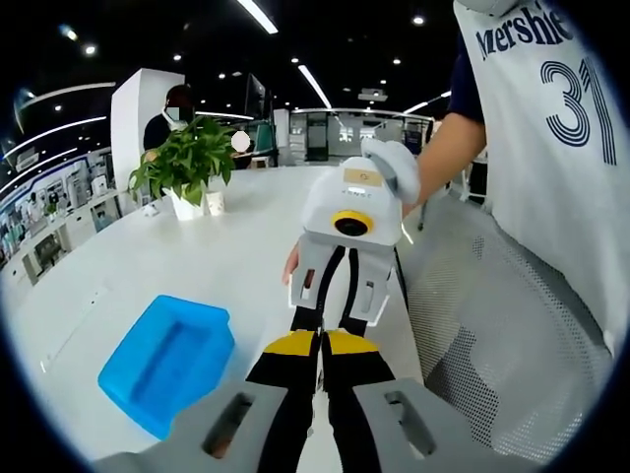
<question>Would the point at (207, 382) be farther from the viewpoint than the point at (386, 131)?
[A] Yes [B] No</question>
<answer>[B] No</answer>
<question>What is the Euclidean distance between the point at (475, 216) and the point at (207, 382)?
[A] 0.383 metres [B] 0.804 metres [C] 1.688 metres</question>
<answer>[A] 0.383 metres</answer>
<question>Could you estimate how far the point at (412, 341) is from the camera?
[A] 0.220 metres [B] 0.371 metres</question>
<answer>[A] 0.220 metres</answer>
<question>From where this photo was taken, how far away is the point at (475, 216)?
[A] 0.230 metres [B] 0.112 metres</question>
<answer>[A] 0.230 metres</answer>
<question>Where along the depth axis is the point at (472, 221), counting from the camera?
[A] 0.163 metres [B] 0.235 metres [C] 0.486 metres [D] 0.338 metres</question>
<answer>[B] 0.235 metres</answer>
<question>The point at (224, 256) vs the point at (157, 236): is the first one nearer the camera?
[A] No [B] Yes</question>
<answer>[B] Yes</answer>
